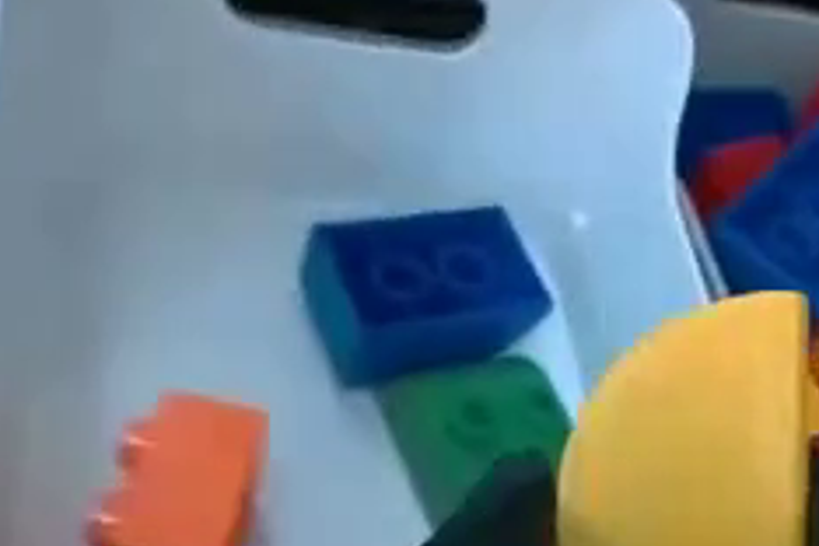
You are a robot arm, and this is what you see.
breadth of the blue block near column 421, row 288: 35mm
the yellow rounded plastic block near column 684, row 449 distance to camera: 92mm
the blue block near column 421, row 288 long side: 53mm
